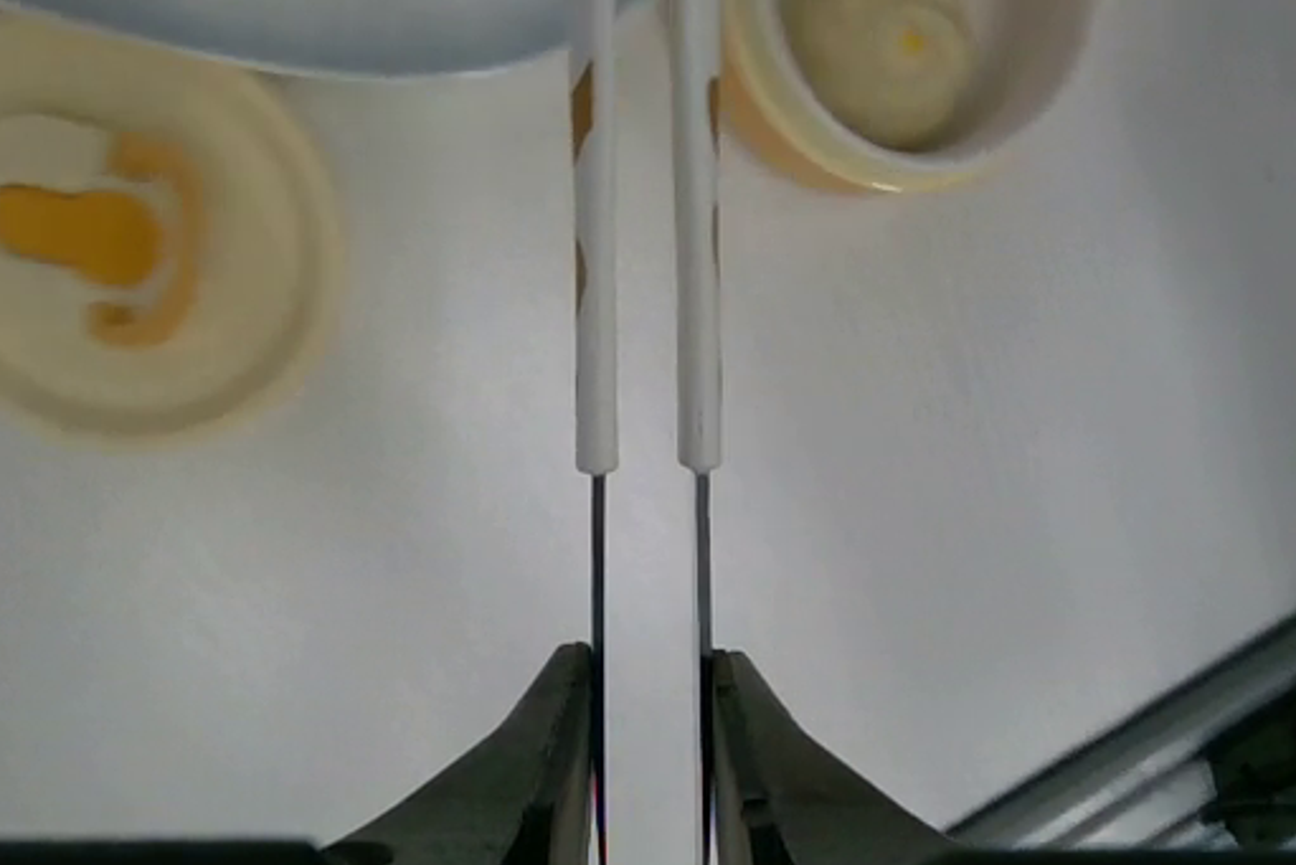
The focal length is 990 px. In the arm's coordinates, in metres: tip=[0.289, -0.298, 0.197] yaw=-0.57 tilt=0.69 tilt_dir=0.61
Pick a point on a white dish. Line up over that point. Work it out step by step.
White dish: at (351, 3)
Where the gripper would land: (490, 477)
Gap right in the image ≈ -0.036 m
Gap up in the image ≈ 0.135 m
Image right, in the arm's axes = (cos(yaw), sin(yaw)) = (cos(-0.57), sin(-0.57)) = (0.842, -0.540)
Image up, in the arm's axes = (-sin(yaw), cos(yaw)) = (0.540, 0.842)
Move = gap right × image right + gap up × image up = -0.036 × (0.842, -0.540) + 0.135 × (0.540, 0.842) = (0.043, 0.133) m
Target = tip + move = (0.289, -0.298) + (0.043, 0.133) = (0.332, -0.165) m
Distance to move = √(0.043² + 0.133²) = 0.140 m
Lined up to begin with (within 0.02 m)? 0.140 ≥ 0.02, so no
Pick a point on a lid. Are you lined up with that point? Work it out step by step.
Lid: at (102, 219)
Where the gripper would land: (490, 477)
Gap right in the image ≈ -0.102 m
Gap up in the image ≈ 0.075 m
Image right, in the arm's axes = (cos(yaw), sin(yaw)) = (cos(-0.57), sin(-0.57)) = (0.842, -0.540)
Image up, in the arm's axes = (-sin(yaw), cos(yaw)) = (0.540, 0.842)
Move = gap right × image right + gap up × image up = -0.102 × (0.842, -0.540) + 0.075 × (0.540, 0.842) = (-0.045, 0.118) m
Target = tip + move = (0.289, -0.298) + (-0.045, 0.118) = (0.244, -0.180) m
Distance to move = √((-0.045)² + 0.118²) = 0.126 m
Lined up (within 0.02 m)? 0.126 ≥ 0.02, so no
